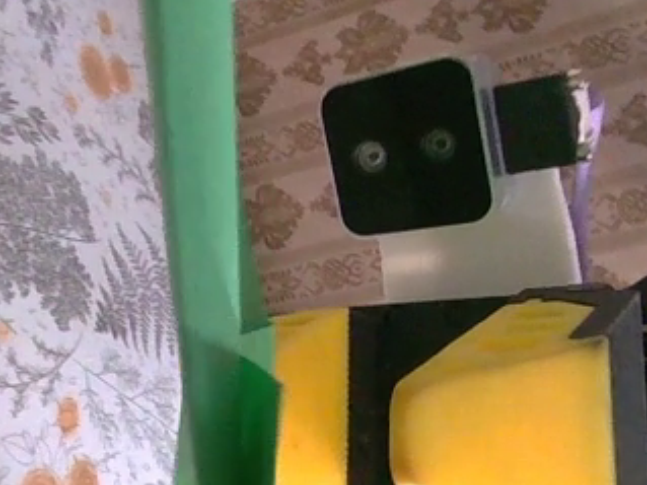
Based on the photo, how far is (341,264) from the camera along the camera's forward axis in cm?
77.2

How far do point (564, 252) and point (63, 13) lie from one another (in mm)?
429

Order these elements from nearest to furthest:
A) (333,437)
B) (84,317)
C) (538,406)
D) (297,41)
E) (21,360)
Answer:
1. (538,406)
2. (333,437)
3. (21,360)
4. (84,317)
5. (297,41)

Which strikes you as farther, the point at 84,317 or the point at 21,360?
the point at 84,317

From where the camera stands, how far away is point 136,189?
0.57 meters

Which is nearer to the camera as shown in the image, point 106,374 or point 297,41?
point 106,374

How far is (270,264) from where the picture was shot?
31.15 inches

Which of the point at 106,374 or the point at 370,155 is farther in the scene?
the point at 106,374

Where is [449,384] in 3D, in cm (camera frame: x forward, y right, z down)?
(12.0, 1.8, 2.1)

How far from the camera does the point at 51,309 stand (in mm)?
426

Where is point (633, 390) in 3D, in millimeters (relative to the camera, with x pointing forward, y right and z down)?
(142, 53, 26)

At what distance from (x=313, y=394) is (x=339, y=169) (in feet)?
0.22

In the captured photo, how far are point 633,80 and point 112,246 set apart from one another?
0.48 metres

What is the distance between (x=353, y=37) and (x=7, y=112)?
1.450ft

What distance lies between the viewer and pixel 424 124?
0.661 ft

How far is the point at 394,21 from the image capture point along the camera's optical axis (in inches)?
31.08

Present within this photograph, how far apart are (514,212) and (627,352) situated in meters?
0.07

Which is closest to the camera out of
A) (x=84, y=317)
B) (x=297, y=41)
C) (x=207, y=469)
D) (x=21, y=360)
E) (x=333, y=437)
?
(x=207, y=469)

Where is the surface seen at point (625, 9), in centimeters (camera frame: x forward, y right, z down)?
(73.4, 26.0, -20.2)

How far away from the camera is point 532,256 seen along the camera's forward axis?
0.658 ft

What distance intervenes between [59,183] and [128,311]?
0.10 meters

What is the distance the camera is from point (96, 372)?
457 millimetres

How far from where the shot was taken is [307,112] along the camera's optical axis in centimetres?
80.2
